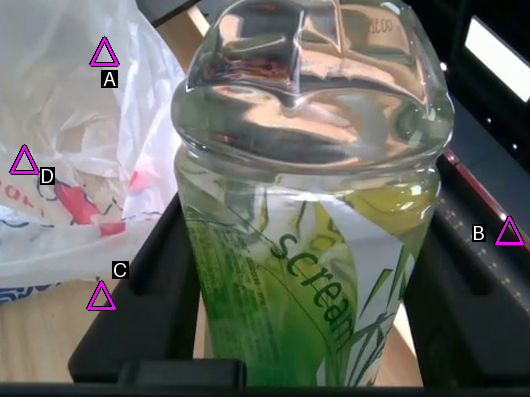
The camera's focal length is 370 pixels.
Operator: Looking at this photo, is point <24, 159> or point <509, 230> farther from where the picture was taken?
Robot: point <509, 230>
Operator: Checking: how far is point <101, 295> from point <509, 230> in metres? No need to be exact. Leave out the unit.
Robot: 2.58
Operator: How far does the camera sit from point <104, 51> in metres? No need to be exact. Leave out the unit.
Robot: 0.32
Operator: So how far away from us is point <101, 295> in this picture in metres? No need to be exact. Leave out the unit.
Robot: 0.29
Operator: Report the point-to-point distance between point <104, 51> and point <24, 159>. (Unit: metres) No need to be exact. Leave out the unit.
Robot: 0.12
